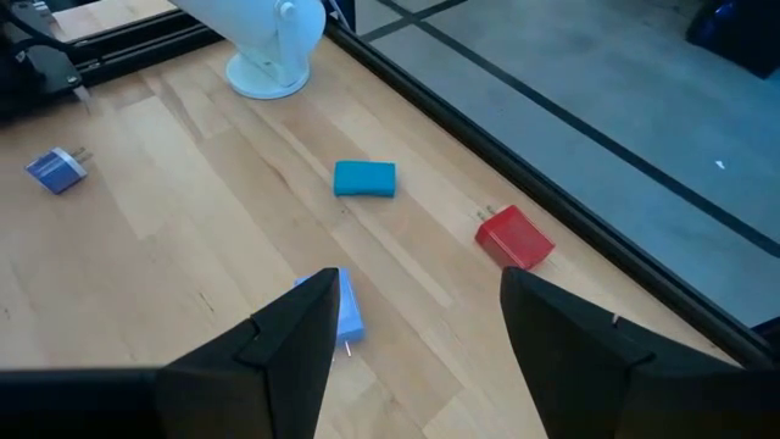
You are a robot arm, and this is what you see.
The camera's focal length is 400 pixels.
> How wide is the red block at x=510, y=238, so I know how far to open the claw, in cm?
6
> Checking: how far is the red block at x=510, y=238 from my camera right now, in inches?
14
